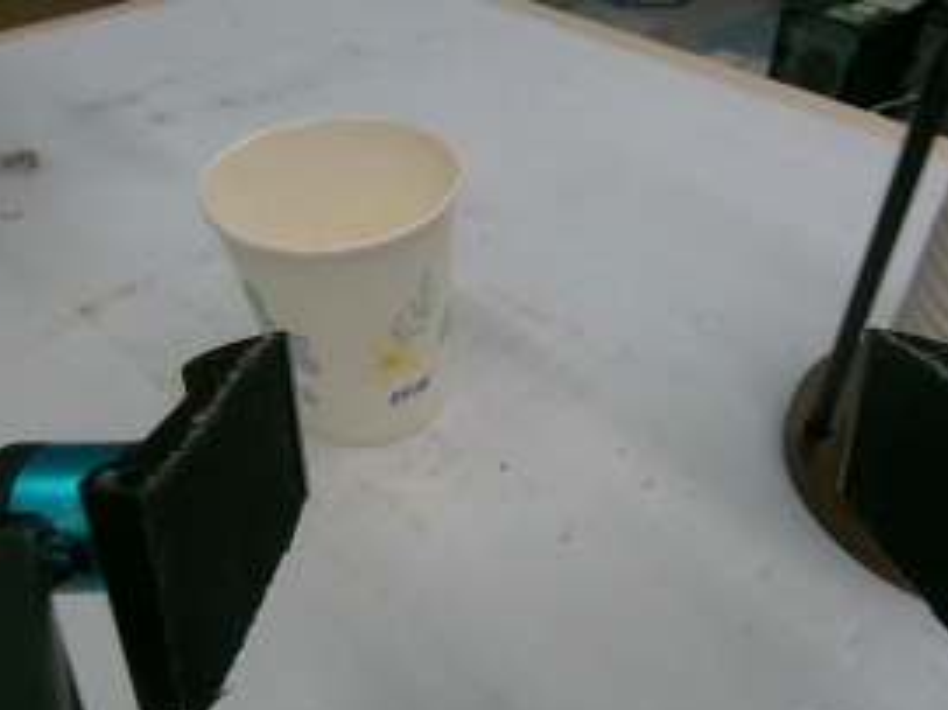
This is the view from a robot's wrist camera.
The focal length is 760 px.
Find the true width of the cup at (330, 190). Give it in mm. A rough figure will do. Spell it out.
fifty-six millimetres
Along the viewing direction, how far away is the cup at (330, 190) in mm? A rough figure will do. Spell it out.
two hundred thirty-seven millimetres
Could you tell me how long the cup at (330, 190) is in the real world in mm? A rough figure will do. Spell it out.
ninety-nine millimetres
